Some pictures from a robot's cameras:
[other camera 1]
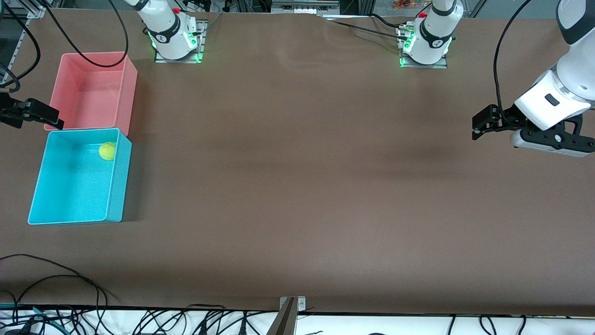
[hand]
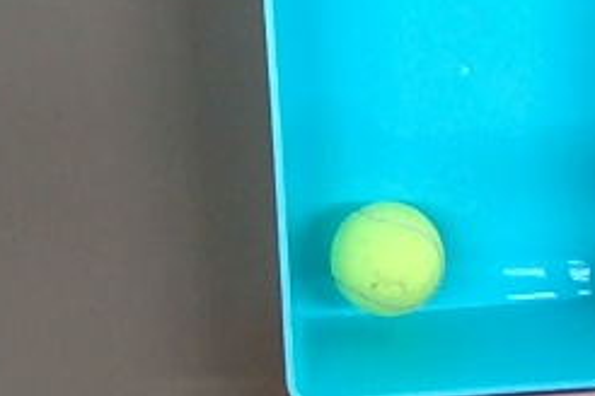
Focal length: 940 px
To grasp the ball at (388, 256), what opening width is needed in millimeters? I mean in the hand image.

64 millimeters

